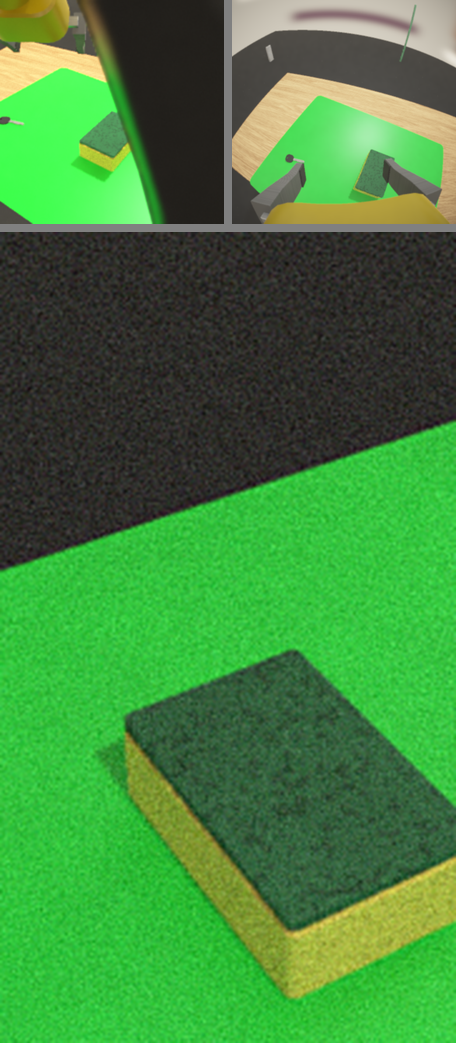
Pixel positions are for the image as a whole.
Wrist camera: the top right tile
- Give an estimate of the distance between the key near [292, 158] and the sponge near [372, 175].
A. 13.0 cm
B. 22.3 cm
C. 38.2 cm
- B
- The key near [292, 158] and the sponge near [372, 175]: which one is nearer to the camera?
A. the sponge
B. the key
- A
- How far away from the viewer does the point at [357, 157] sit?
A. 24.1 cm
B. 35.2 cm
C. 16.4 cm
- B
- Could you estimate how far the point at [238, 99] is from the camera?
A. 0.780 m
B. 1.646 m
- B
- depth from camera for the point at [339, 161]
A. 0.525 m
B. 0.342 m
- B
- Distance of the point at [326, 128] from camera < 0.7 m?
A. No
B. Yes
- B
